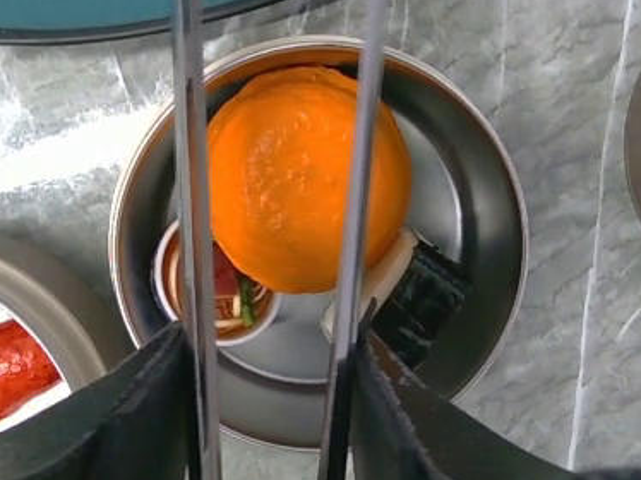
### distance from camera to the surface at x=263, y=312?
20.4 centimeters

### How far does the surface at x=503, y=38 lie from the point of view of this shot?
22.7 centimeters

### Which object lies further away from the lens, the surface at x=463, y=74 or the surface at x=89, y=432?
The surface at x=463, y=74

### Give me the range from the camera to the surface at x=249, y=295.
20.2 centimeters

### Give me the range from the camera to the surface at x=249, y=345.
22.6 centimeters

